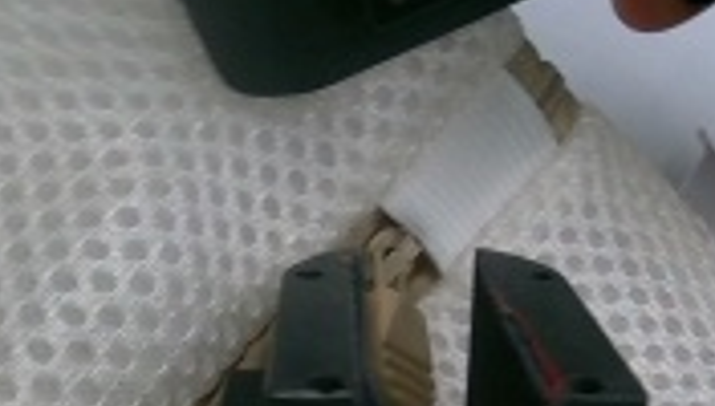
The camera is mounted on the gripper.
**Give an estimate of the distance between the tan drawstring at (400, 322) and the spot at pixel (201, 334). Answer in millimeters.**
~25 millimeters.

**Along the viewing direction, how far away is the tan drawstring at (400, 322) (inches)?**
~4.0 inches.

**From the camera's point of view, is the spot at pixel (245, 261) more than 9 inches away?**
No.

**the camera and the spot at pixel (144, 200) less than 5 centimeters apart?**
No.

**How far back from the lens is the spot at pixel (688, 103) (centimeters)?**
~21.4 centimeters.

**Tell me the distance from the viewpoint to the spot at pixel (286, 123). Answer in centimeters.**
~11.5 centimeters.

